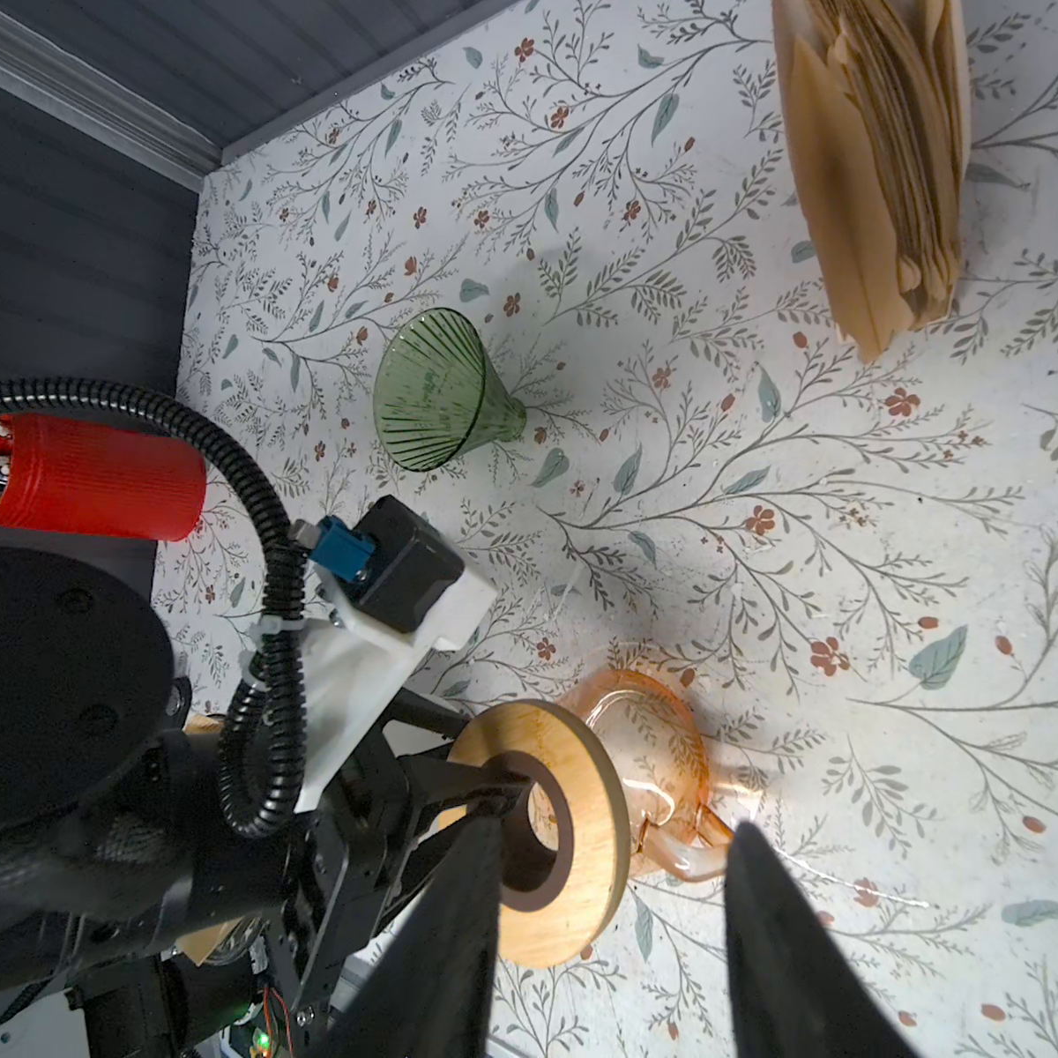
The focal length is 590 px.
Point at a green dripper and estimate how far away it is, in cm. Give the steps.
Location: (445, 409)
Edge pixels: (375, 422), (491, 365)
Span in pixels = √((491 - 375)² + (422 - 365)²) = 129 px
Physical span ≈ 8.4 cm
Distance from the camera = focal length × physical span / span in pixels = 590 × 8.4 / 129 = 38.4 cm
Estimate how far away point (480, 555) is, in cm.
43.4
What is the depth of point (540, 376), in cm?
42.3
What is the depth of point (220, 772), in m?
0.18
